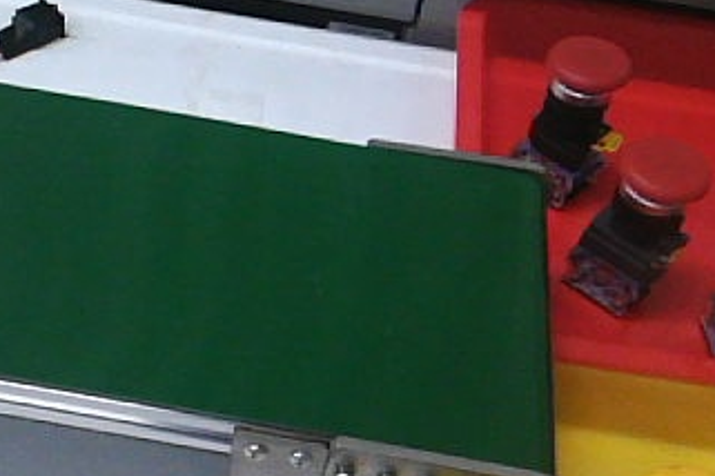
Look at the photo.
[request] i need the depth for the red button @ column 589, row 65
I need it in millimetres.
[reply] In camera coordinates, the red button @ column 589, row 65 has a depth of 497 mm.
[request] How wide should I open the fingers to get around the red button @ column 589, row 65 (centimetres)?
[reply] The span of the red button @ column 589, row 65 from edge to edge is 3.7 cm.
